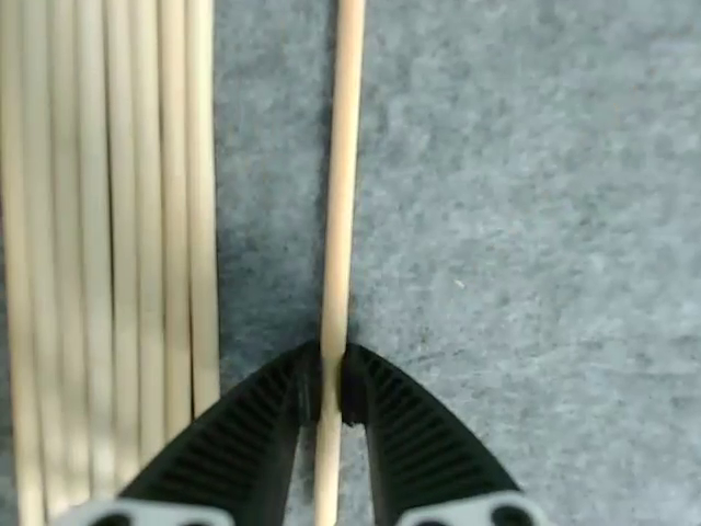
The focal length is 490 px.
In camera coordinates, the spot at pixel (45, 398) has a depth of thirteen centimetres.
The spot at pixel (13, 173) sits thirteen centimetres from the camera.
From the spot at pixel (226, 308) to the spot at pixel (163, 35) it is eight centimetres.
The distance from the spot at pixel (573, 404) to the spot at pixel (175, 476) is eleven centimetres.
In this image, the depth of the spot at pixel (615, 310) is roughly fourteen centimetres.
